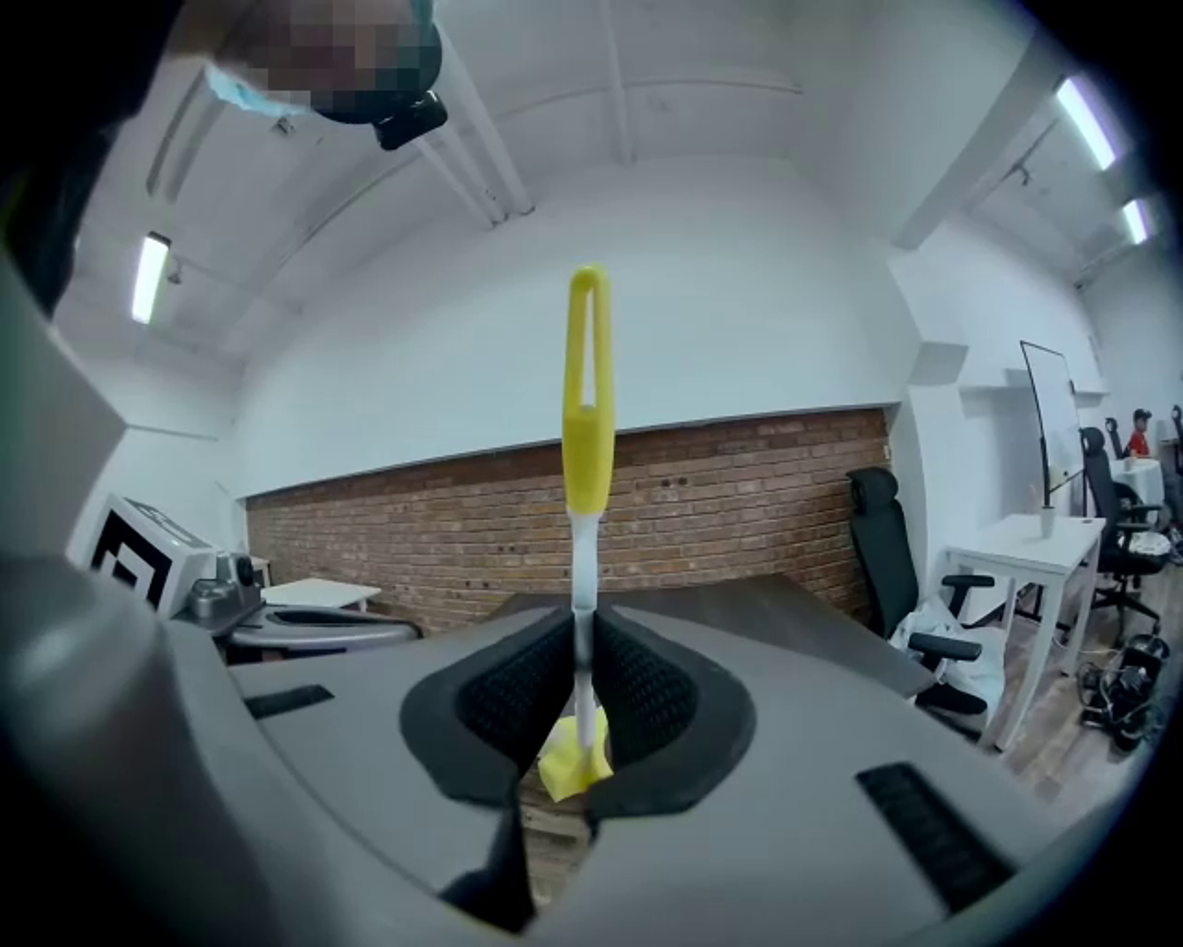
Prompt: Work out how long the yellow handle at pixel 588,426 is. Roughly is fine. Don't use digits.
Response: Four inches

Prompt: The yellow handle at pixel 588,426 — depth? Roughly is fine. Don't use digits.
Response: Four inches

